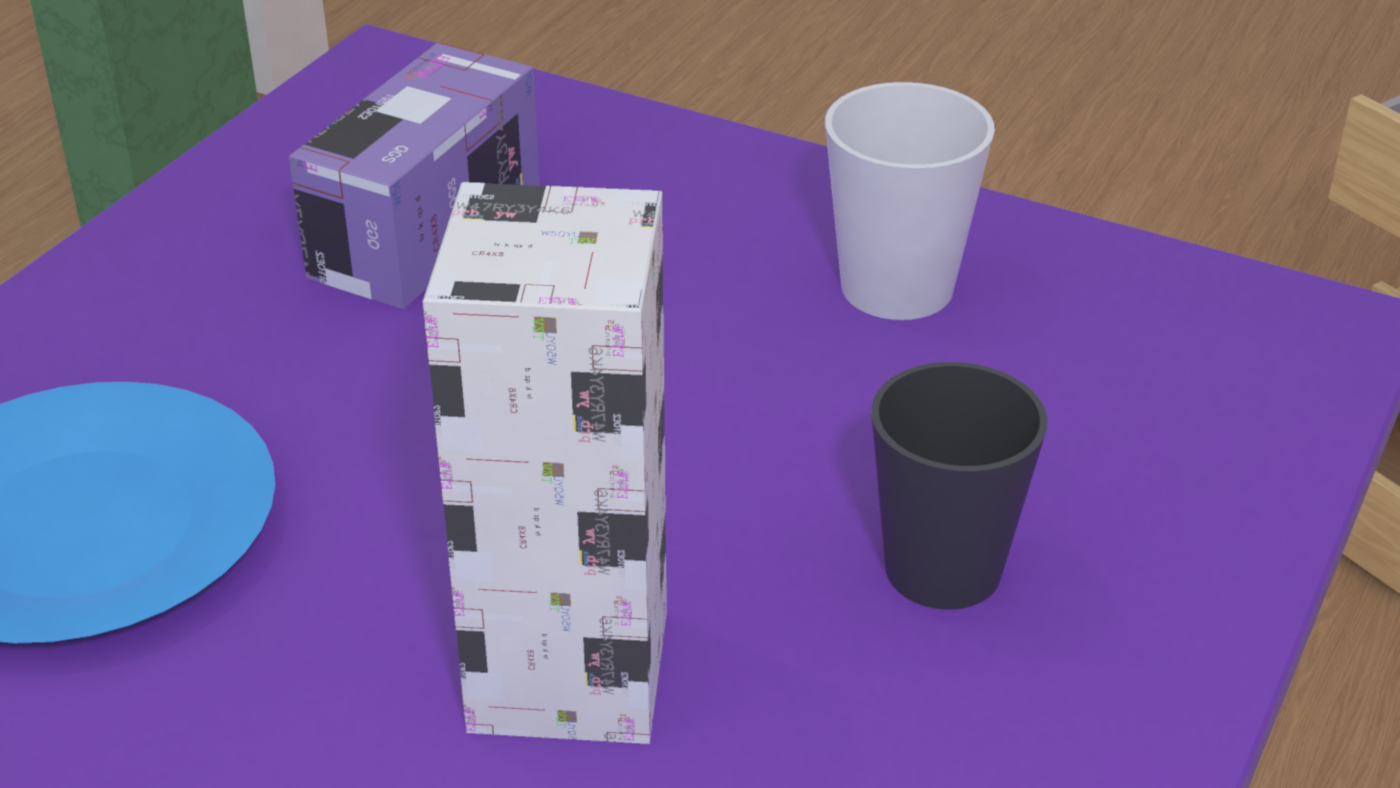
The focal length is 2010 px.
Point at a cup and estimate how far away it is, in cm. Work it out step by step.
Pixel: (904, 204)
Opposite edges: (863, 311), (920, 83)
Size in pixels = √((920 - 863)² + (311 - 83)²) = 235 px
Physical size ≈ 11.5 cm
Distance from the camera = focal length · physical size / size in pixels = 2010 · 11.5 / 235 = 98.4 cm
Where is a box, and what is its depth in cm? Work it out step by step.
Pixel: (410, 169)
Opposite edges: (305, 270), (529, 66)
Size in pixels = √((529 - 305)² + (270 - 66)²) = 303 px
Physical size ≈ 15.7 cm
Distance from the camera = focal length · physical size / size in pixels = 2010 · 15.7 / 303 = 104.1 cm
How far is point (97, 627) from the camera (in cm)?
80.2
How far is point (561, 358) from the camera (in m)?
0.66
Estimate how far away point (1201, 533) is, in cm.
87.0
